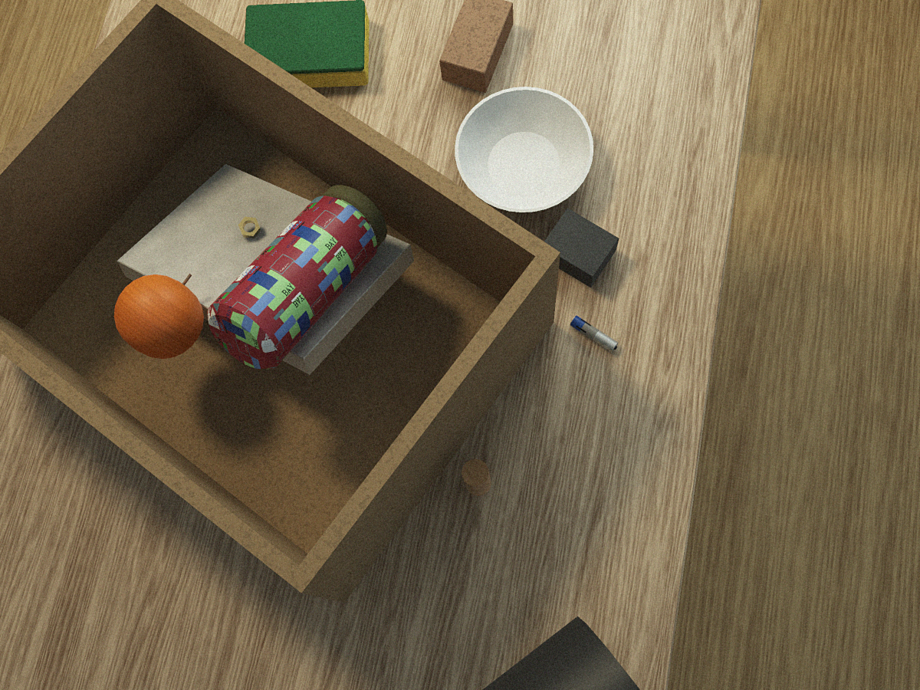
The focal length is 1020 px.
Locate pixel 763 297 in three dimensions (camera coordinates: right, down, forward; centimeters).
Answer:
(47.4, -7.5, 159.8)

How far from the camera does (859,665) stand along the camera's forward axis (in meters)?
1.44

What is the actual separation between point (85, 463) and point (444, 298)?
1.136ft

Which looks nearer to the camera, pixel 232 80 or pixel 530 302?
pixel 530 302

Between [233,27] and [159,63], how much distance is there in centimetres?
16.1

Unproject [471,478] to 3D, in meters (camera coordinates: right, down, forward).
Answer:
(0.009, 0.106, 0.815)

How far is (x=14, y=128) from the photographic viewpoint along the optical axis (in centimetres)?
176.2

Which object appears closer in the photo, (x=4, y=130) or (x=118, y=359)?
(x=118, y=359)

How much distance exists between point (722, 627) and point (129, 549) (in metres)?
0.91

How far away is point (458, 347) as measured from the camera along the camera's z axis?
90.3 centimetres

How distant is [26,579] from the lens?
0.87m

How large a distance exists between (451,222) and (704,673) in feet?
3.03

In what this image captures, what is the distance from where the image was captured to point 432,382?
0.90 m

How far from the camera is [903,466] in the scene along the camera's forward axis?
1513 mm

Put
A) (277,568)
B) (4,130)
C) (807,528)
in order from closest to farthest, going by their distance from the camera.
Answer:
(277,568)
(807,528)
(4,130)

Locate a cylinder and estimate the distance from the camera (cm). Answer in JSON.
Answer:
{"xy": [476, 477], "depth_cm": 81.5}

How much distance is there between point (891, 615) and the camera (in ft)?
4.78

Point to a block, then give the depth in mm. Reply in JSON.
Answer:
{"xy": [582, 247], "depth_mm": 894}

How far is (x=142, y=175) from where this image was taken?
94.9 centimetres
